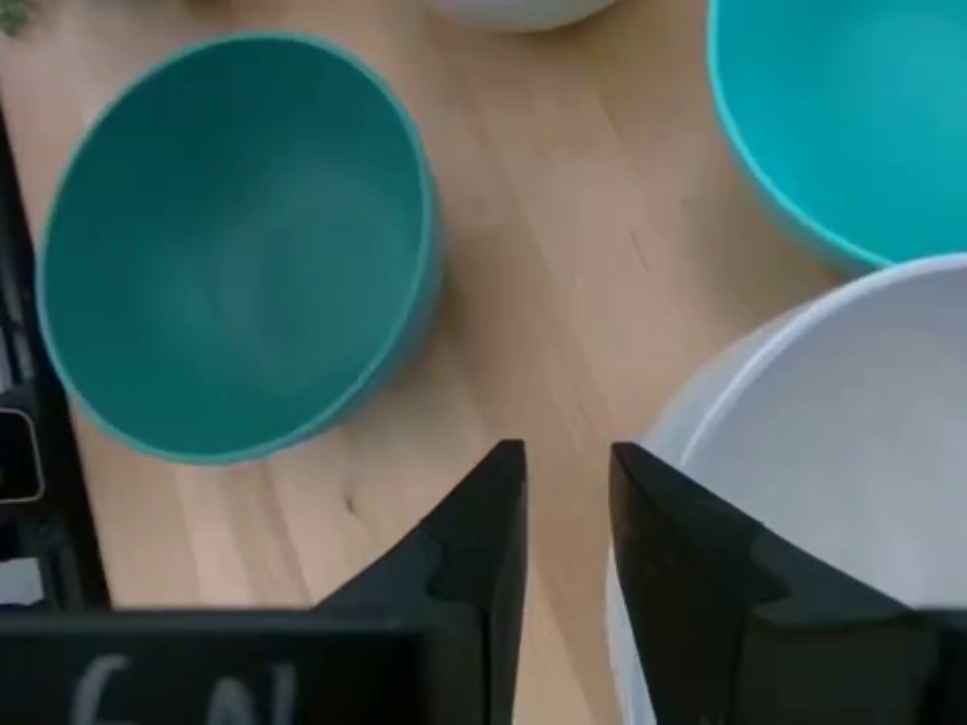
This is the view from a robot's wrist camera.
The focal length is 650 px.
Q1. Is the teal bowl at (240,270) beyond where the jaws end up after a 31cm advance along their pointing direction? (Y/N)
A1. N

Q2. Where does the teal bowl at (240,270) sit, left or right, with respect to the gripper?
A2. left

